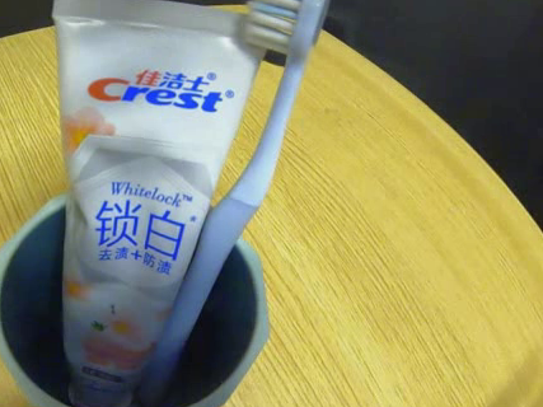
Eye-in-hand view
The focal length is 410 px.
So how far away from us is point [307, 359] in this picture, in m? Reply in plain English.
It's 0.228 m away.
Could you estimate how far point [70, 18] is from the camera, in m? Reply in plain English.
Around 0.082 m.
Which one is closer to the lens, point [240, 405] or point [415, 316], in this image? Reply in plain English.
Point [240, 405].
